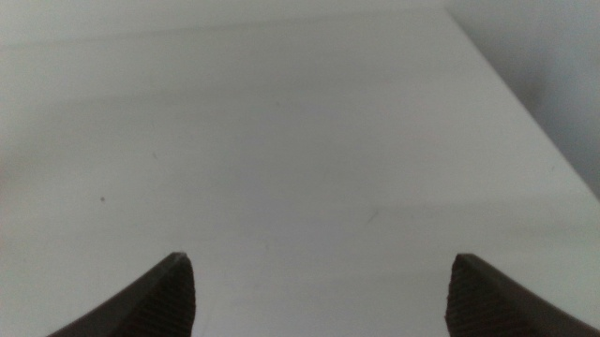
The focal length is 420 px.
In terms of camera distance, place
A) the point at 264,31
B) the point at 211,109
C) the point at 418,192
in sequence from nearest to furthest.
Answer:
the point at 418,192 < the point at 211,109 < the point at 264,31

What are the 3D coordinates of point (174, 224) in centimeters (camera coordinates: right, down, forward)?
(-9.2, 4.1, 31.1)

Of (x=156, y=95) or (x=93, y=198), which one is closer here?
(x=93, y=198)

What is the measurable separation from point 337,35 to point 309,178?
277 mm

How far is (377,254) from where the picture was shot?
0.282 meters

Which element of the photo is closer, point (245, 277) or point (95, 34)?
point (245, 277)

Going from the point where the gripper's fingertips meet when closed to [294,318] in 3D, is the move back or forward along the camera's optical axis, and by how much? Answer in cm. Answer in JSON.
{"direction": "forward", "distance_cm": 13.2}

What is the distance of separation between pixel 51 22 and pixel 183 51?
0.209 metres

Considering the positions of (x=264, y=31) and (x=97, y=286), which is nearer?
(x=97, y=286)

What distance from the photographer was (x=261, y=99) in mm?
443

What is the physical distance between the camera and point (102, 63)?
531 mm

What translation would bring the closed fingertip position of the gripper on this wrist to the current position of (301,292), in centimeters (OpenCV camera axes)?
(-0.6, 4.6, 14.5)

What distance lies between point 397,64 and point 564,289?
30.0 cm

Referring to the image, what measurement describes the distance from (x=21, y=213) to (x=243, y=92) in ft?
0.761

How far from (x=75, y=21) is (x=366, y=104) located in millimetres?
436

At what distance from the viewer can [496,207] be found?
309 mm

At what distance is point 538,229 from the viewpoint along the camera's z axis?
0.960 ft

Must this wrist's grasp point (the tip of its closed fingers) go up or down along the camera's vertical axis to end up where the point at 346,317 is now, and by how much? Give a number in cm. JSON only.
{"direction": "down", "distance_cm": 5.7}

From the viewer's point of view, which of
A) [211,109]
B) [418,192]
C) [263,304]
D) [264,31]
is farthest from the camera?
[264,31]

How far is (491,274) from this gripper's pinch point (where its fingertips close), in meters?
0.043

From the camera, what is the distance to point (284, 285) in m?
0.267

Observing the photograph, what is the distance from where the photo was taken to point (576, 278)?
264mm

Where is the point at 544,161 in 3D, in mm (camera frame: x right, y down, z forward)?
(196, -5, 343)

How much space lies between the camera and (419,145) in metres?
0.367

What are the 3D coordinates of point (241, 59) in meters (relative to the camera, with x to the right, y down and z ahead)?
(-0.072, -0.132, 0.516)

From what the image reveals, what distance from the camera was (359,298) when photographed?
0.259 metres

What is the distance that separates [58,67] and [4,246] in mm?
300
